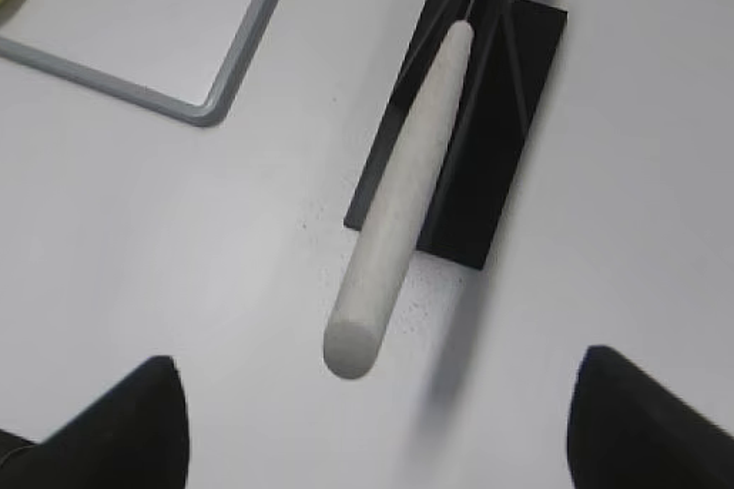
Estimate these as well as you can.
Input: How broad is the handle at pixel (378, 267)?
Output: Roughly 0.017 m
Input: How long is it, the handle at pixel (378, 267)?
Output: Roughly 0.129 m
Input: Distance of the handle at pixel (378, 267) from the lens?
Output: Roughly 0.218 m
